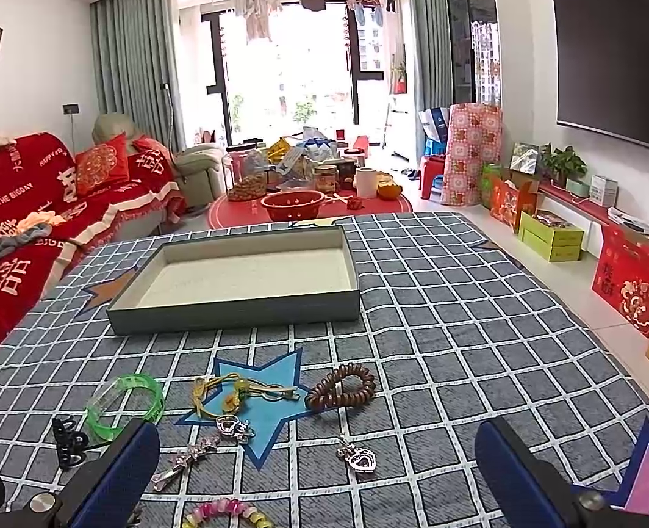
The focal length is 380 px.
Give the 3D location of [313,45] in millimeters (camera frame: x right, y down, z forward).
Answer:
(-124, -2792, 4194)

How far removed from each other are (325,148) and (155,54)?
2.564 metres

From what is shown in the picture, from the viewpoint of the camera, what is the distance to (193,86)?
12.490 feet

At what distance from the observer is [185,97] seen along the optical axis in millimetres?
3424

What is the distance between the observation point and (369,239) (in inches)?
24.17

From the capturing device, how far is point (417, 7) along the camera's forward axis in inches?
112.81

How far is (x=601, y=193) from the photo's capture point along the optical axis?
1.717m

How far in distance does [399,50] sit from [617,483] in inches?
188.63

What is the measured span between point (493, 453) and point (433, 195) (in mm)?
2997

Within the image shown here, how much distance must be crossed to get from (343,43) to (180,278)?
4678 millimetres

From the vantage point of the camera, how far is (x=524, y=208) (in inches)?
84.37

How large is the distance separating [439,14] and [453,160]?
1649 mm

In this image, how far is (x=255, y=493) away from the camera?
212 mm

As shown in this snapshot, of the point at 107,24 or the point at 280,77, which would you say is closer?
the point at 107,24

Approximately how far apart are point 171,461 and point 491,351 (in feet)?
0.993

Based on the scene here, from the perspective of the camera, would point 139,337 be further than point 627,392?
Yes

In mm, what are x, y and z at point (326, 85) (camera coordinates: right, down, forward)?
(38, -2320, 4485)

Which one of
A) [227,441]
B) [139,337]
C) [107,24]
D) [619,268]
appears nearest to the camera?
[227,441]

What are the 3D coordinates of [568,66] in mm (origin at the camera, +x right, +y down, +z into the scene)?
(1508, -1301, 1750)

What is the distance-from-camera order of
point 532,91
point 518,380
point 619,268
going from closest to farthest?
point 518,380 < point 619,268 < point 532,91

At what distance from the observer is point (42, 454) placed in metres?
0.227

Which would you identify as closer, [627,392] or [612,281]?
[627,392]

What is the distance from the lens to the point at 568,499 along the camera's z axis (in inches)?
2.20
